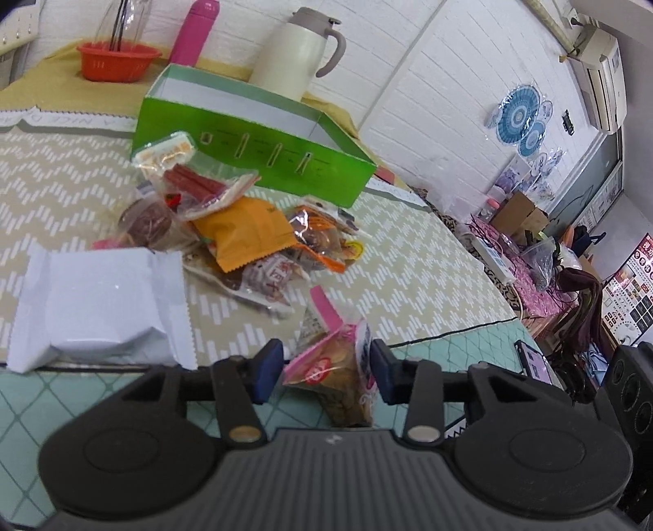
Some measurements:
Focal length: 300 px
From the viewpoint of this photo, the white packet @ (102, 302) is 11.1 centimeters away.
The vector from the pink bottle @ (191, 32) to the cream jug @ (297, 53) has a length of 22.6 centimeters.
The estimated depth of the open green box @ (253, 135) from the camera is 26.8 centimeters.
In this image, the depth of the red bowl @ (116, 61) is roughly 31.0 centimeters.
